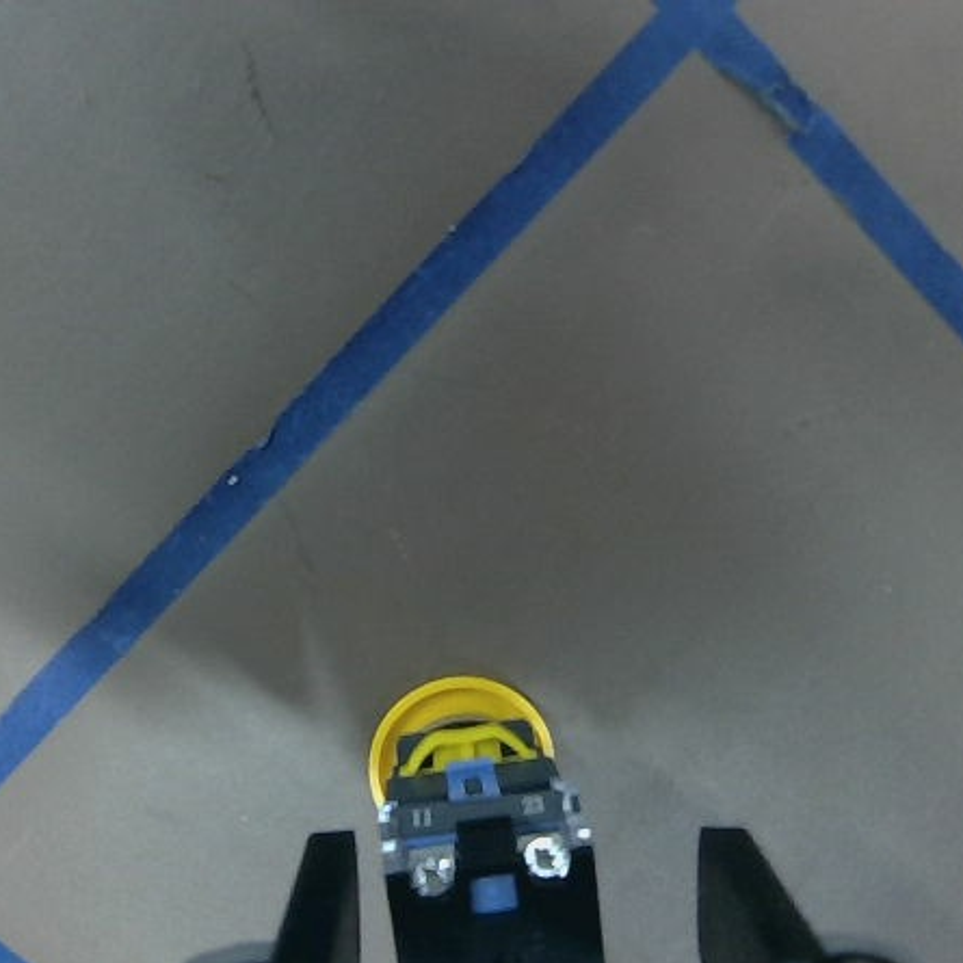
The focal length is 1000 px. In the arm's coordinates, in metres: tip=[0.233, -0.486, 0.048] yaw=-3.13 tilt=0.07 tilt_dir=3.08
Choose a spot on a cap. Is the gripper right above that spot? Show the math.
Cap: at (455, 726)
Where the gripper would land: (525, 883)
Gap right in the image ≈ -0.009 m
Gap up in the image ≈ 0.015 m
Image right, in the arm's axes = (cos(yaw), sin(yaw)) = (cos(-3.13), sin(-3.13)) = (-1.000, -0.012)
Image up, in the arm's axes = (-sin(yaw), cos(yaw)) = (0.012, -1.000)
Move = gap right * image right + gap up * image up = -0.009 * (-1.000, -0.012) + 0.015 * (0.012, -1.000) = (0.009, -0.015) m
New position = tip + move = (0.233, -0.486) + (0.009, -0.015) = (0.242, -0.501) m
Length of the move = sqrt(0.009^2 + (-0.015)^2) = 0.017 m
Lined up (within 0.02 m)? 0.017 < 0.02, so yes
